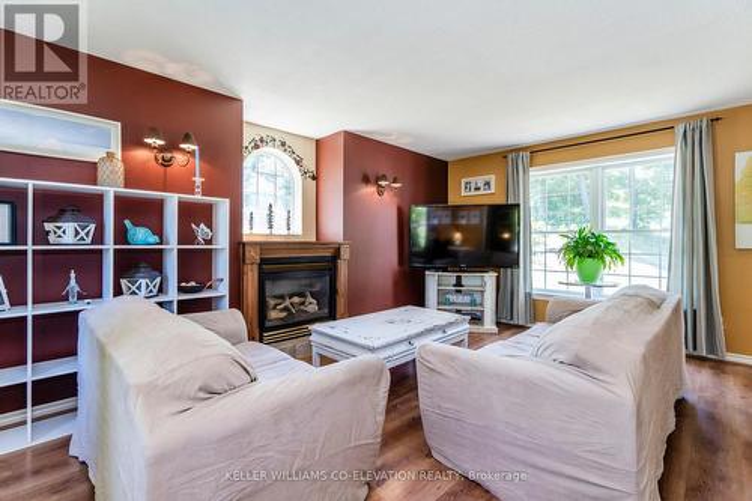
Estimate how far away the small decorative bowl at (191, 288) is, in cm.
250.0
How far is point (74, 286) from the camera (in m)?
2.117
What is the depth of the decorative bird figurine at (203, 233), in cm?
268.9
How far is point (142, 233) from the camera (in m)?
2.335
